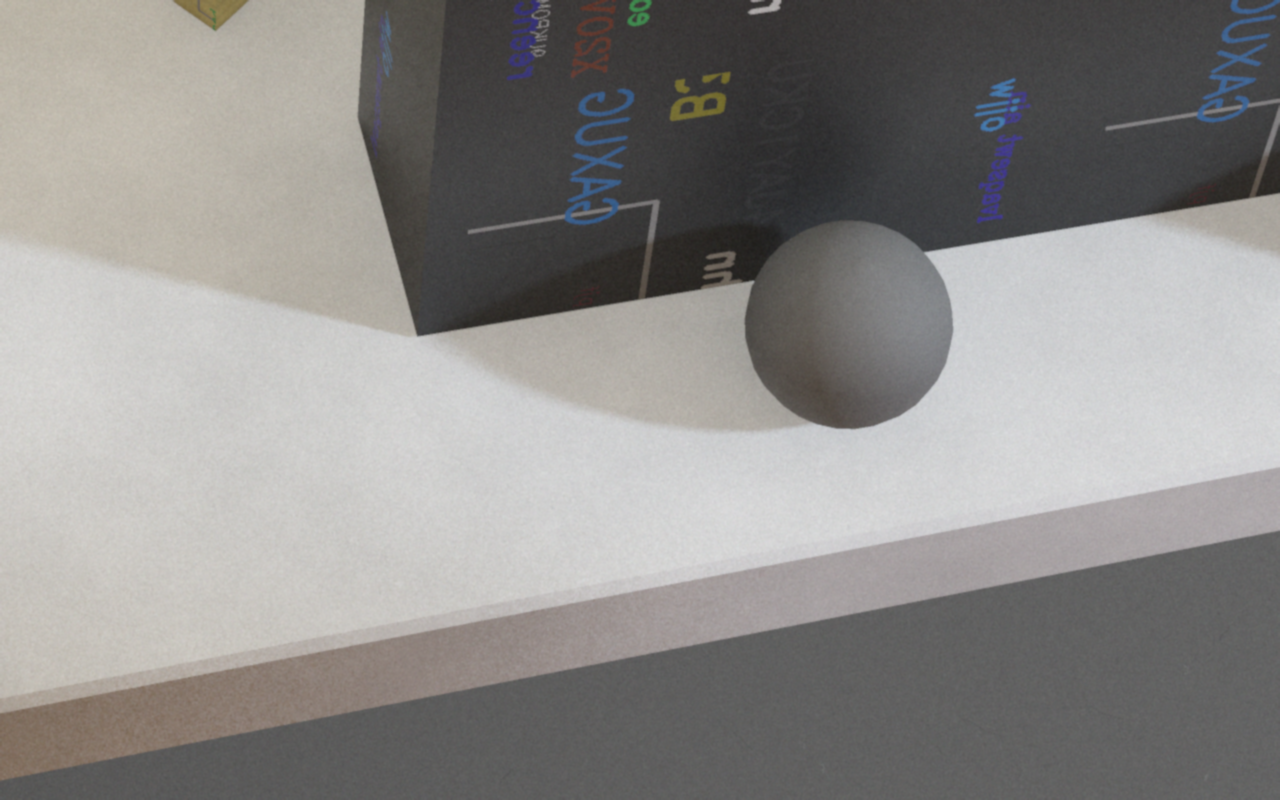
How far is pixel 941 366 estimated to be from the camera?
942mm

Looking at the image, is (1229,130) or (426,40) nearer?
(426,40)

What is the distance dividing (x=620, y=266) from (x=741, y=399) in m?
0.035

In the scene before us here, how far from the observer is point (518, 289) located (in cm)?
95.5

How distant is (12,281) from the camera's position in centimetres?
96.0

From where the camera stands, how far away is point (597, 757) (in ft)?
6.100

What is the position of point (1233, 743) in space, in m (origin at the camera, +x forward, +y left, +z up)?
(1.886, -0.226, -0.131)

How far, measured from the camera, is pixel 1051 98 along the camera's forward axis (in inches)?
37.22

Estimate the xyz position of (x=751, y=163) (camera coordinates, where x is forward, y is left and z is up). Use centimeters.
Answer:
(93.8, -2.1, 4.5)

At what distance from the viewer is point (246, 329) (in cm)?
95.9

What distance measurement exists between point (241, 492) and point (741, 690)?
95.2 cm

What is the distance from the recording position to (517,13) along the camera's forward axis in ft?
2.881

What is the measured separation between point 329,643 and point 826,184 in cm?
13.0

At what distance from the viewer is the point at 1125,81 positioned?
947 mm

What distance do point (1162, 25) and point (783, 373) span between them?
0.318ft

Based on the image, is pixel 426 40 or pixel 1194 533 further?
pixel 1194 533

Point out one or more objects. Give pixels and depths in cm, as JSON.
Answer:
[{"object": "ball", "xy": [848, 324], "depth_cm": 92.7}]
